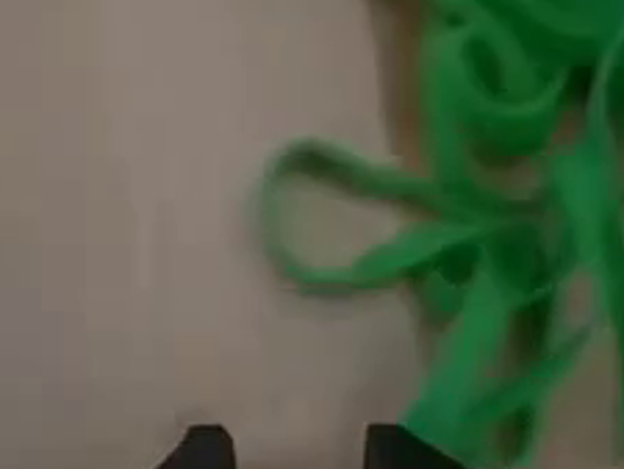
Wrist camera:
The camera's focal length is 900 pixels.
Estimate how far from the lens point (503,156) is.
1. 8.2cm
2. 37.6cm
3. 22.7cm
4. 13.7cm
4. 13.7cm
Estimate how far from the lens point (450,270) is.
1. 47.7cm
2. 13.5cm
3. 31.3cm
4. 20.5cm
2. 13.5cm
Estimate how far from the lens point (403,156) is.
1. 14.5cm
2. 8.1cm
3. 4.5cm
1. 14.5cm
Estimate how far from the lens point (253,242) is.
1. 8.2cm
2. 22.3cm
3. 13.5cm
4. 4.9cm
3. 13.5cm
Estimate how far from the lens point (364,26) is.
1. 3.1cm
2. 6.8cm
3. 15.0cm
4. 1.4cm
3. 15.0cm
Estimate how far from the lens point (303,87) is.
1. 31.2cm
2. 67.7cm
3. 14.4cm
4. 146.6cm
3. 14.4cm
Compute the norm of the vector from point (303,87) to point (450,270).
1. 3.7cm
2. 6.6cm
1. 3.7cm
